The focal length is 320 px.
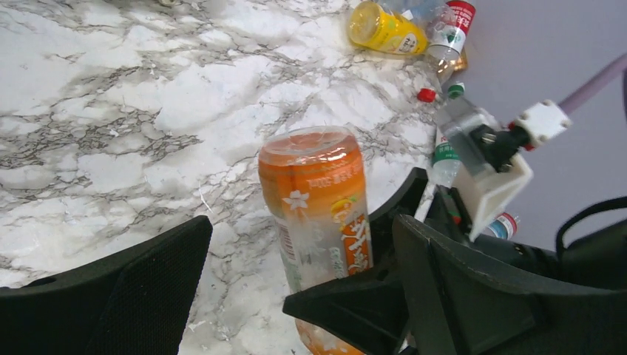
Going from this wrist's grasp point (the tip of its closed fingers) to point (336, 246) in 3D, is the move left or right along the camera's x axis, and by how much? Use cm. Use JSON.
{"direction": "right", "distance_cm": 1.9}

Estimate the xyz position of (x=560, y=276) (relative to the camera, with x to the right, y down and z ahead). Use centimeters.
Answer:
(14.4, 5.6, 18.7)

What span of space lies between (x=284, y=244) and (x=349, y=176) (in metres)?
0.064

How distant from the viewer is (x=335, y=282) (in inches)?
8.20

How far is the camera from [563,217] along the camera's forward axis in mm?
624

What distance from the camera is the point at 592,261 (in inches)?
6.45

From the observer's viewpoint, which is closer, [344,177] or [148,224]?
[344,177]

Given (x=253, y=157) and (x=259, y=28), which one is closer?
(x=253, y=157)

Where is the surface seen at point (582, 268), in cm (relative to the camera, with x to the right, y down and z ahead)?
(14.2, 4.6, 16.9)

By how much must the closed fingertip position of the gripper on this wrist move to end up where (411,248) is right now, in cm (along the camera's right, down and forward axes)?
(4.4, 0.7, -2.5)

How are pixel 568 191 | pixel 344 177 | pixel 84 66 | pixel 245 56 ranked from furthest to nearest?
pixel 568 191 → pixel 245 56 → pixel 84 66 → pixel 344 177

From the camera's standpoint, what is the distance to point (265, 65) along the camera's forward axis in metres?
0.463

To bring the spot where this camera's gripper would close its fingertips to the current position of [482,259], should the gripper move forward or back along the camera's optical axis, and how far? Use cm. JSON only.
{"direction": "back", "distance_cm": 5.7}

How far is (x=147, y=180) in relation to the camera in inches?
13.64

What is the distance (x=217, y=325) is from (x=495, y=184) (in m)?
0.320

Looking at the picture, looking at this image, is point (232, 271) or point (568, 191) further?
point (568, 191)

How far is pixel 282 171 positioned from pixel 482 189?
4.46 inches

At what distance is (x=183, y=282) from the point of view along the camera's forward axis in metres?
0.119

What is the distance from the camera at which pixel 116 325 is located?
0.079 metres

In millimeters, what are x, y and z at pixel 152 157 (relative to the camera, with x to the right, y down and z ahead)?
(-182, -26, 354)

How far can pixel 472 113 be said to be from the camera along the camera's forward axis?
17.3cm

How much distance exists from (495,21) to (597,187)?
37.2 cm

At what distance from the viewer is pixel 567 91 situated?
575mm

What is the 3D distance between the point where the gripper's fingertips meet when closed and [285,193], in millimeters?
36

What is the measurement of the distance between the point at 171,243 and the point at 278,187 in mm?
81

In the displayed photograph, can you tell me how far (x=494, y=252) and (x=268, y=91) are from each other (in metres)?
0.359

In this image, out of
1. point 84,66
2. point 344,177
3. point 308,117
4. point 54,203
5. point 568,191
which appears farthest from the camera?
point 568,191
